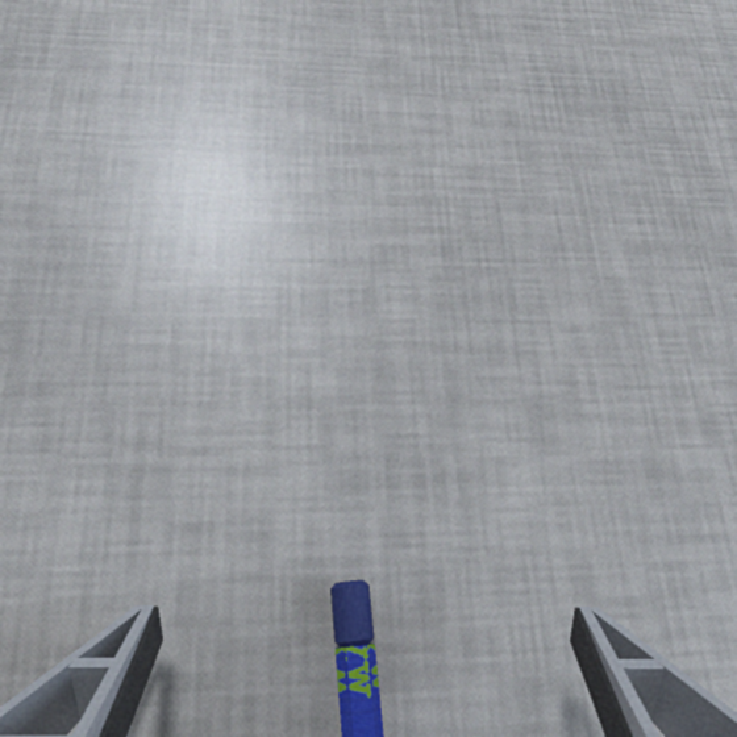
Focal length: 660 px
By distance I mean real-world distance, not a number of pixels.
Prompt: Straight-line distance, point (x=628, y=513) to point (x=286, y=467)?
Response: 7.4 centimetres

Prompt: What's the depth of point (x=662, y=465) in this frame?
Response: 14.5 centimetres

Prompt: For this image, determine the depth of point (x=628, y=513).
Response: 14.0 centimetres

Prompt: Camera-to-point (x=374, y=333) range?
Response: 14.9 centimetres

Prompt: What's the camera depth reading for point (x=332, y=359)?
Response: 14.5 centimetres

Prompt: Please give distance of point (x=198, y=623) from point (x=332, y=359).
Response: 5.9 centimetres

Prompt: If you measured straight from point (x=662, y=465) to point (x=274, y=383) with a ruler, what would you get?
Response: 8.8 centimetres

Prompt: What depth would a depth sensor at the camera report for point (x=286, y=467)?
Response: 13.6 centimetres

